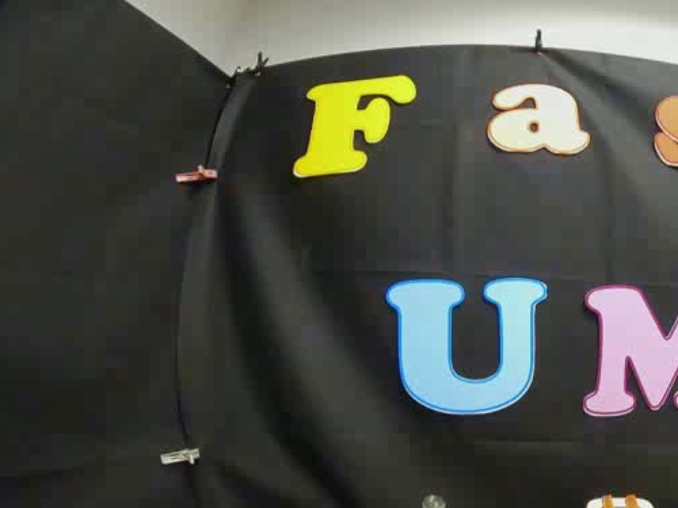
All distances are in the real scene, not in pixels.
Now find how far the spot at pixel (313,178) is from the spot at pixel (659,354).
about 88.8 cm
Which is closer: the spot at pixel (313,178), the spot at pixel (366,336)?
the spot at pixel (366,336)
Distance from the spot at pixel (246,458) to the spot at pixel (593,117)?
about 121.6 cm
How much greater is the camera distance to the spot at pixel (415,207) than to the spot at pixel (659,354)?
about 26.9 cm
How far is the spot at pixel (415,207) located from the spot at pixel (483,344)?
about 36.3 cm
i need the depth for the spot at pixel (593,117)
about 85.6 cm
